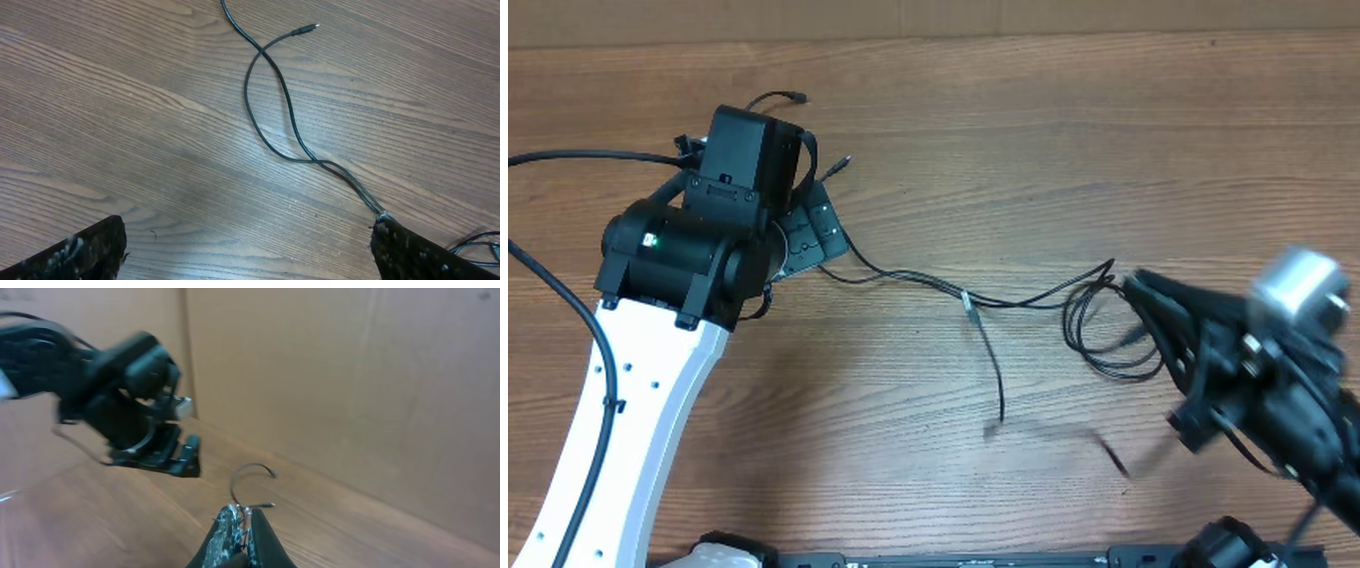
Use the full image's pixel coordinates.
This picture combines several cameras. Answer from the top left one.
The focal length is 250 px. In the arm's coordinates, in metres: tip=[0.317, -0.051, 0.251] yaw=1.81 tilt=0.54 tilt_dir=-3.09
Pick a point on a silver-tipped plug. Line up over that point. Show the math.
Silver-tipped plug: at (307, 29)
Going straight down, the gripper lands at: (229, 177)
Offset right in the image ~ 0.112 m
Offset up in the image ~ 0.217 m
Image right, in the arm's axes = (cos(yaw), sin(yaw)) = (cos(1.81), sin(1.81)) = (-0.237, 0.972)
Image up, in the arm's axes = (-sin(yaw), cos(yaw)) = (-0.972, -0.237)
Move = offset right * image right + offset up * image up = 0.112 * (-0.237, 0.972) + 0.217 * (-0.972, -0.237) = (-0.237, 0.057) m
Target = tip + move = (0.317, -0.051) + (-0.237, 0.057) = (0.080, 0.006) m
Length of the move = sqrt((-0.237)**2 + 0.057**2) = 0.244 m
Lined up to begin with (within 0.02 m)? 0.244 >= 0.02, so no
